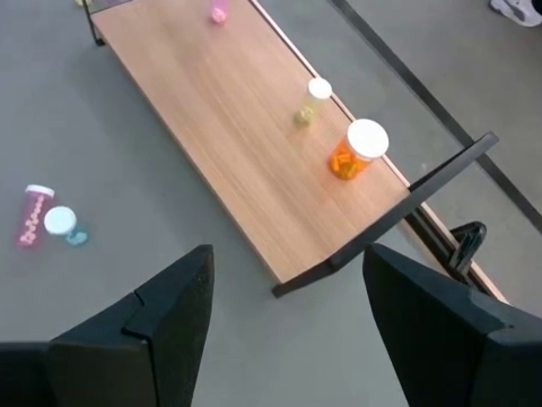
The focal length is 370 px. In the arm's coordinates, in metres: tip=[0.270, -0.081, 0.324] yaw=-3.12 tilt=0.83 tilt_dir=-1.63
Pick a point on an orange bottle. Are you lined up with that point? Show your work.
Orange bottle: pixel (352, 152)
Where the gripper would land if lowered vertically: (248, 353)
Offset right in the image ≈ 0.098 m
Offset up in the image ≈ 0.181 m
Image right, in the arm's axes = (cos(yaw), sin(yaw)) = (cos(-3.12), sin(-3.12)) = (-1.000, -0.022)
Image up, in the arm's axes = (-sin(yaw), cos(yaw)) = (0.022, -1.000)
Move = offset right * image right + offset up * image up = 0.098 * (-1.000, -0.022) + 0.181 * (0.022, -1.000) = (-0.094, -0.183) m
Target = tip + move = (0.270, -0.081) + (-0.094, -0.183) = (0.176, -0.264) m
Length of the move = sqrt((-0.094)^2 + (-0.183)^2) = 0.206 m
Lined up (within 0.02 m)? 0.206 >= 0.02, so no
